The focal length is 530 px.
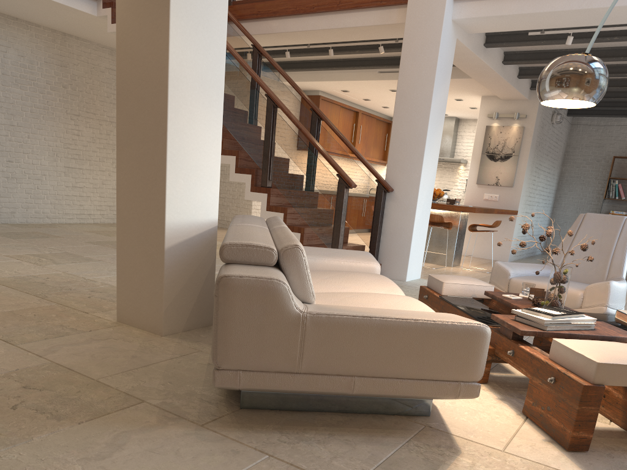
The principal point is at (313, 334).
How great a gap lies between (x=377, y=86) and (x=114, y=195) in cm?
508

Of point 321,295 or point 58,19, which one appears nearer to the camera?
point 321,295

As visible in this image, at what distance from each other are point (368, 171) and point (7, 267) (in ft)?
34.2

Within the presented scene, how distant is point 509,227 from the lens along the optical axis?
9601 millimetres

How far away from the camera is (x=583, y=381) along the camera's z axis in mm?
2242

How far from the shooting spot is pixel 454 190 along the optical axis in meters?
12.7

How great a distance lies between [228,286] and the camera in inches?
77.9

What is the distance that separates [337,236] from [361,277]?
222 cm

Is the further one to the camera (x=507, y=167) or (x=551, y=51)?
(x=507, y=167)

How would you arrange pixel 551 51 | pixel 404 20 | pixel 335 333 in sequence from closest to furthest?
pixel 335 333, pixel 404 20, pixel 551 51

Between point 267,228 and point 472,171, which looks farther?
point 472,171

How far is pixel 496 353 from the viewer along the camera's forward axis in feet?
9.74

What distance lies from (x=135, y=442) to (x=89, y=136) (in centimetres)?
833

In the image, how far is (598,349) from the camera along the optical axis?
233cm

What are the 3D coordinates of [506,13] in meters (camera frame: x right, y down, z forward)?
(1.98, -3.30, 5.47)

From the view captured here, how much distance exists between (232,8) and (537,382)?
6.96 m

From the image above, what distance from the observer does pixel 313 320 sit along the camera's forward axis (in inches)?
80.9

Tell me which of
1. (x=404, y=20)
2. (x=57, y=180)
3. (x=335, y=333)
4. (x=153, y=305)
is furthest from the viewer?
(x=57, y=180)

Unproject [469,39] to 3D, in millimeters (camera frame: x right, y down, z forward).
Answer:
(1855, -3499, 6328)

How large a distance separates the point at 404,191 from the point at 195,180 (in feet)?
11.5

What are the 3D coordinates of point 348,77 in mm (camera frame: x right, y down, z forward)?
(615, -4495, 9330)

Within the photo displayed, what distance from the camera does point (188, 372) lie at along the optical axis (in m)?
2.76

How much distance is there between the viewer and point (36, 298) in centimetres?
391
